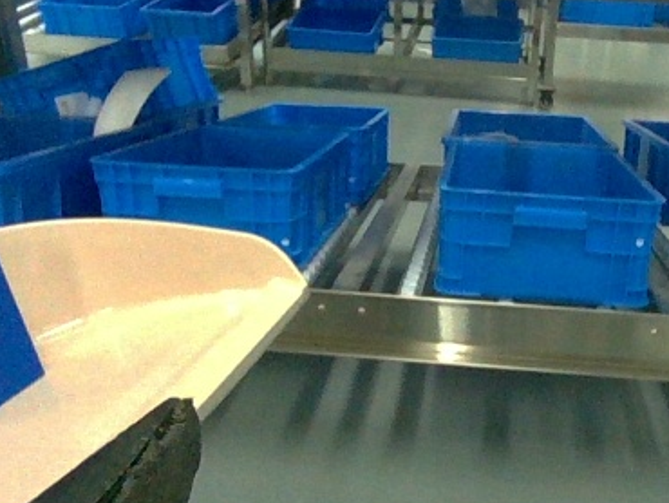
range to the tray lip at pixel x=241, y=284: 0.415 metres
distance camera to the surface at x=176, y=458: 0.098 metres
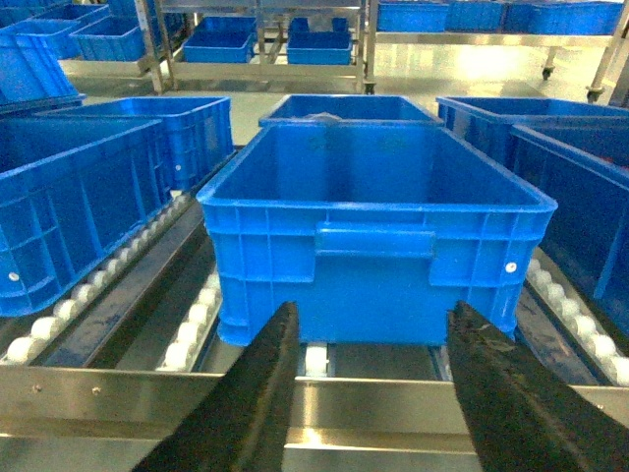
range to the surface at x=358, y=173: 0.754 metres
distance camera to the blue crate at pixel x=378, y=226: 0.339 metres
